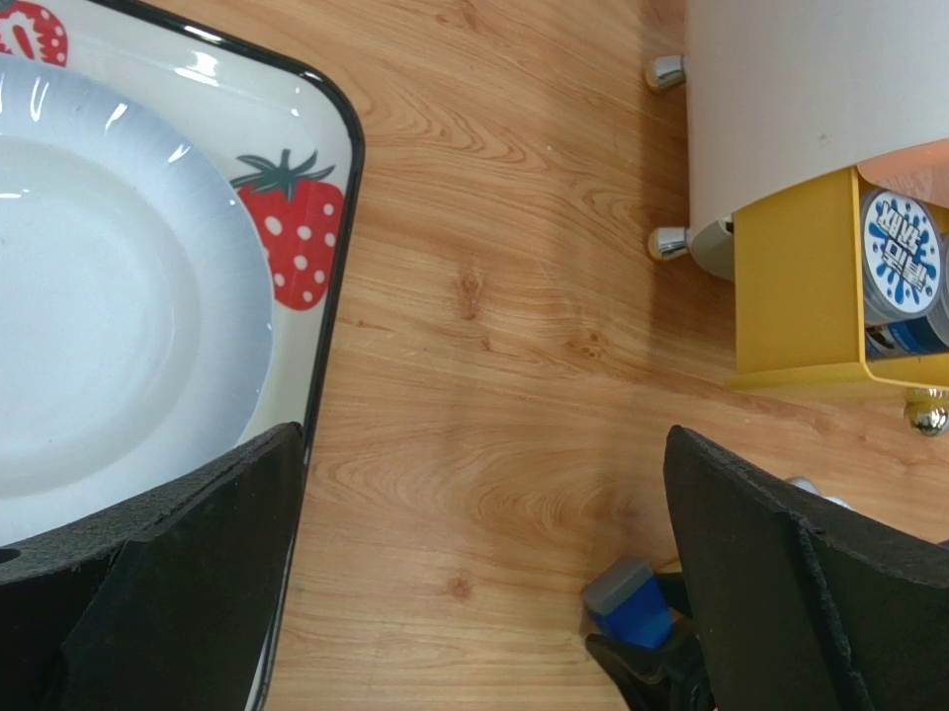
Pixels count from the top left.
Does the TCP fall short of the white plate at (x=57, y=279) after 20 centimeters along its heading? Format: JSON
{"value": false}
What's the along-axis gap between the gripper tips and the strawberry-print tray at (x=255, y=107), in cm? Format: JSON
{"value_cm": 23.6}
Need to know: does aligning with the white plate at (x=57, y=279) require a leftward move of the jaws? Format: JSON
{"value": true}
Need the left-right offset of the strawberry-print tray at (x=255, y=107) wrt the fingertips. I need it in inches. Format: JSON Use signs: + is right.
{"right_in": -4.8}
